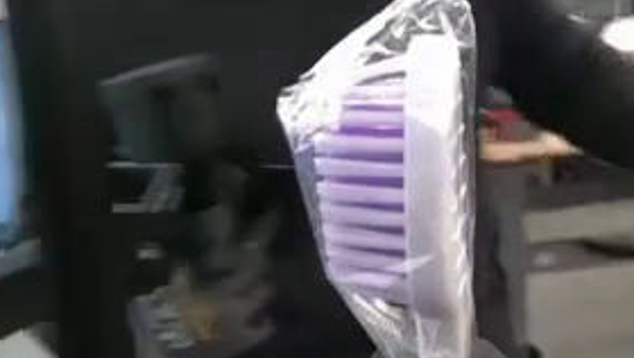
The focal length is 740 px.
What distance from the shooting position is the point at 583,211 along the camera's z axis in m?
3.71

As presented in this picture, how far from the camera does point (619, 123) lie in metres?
0.64

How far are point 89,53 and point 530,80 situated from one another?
503mm

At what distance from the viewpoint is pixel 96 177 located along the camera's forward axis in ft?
0.74

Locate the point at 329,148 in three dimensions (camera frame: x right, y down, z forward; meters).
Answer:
(0.002, -0.003, 0.088)

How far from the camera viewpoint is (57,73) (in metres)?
0.22

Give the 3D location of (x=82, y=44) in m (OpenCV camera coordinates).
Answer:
(-0.068, -0.039, 0.224)

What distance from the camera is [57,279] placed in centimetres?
21.6

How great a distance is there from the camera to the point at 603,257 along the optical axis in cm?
333.4

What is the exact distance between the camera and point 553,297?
12.566ft

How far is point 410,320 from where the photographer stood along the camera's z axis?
85 millimetres

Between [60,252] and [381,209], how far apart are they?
0.16m

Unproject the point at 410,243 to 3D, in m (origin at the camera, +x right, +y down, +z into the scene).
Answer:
(0.011, 0.007, 0.084)

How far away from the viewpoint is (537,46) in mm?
637

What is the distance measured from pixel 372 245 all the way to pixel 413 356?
0.045ft

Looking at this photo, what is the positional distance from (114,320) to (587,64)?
1.748 ft
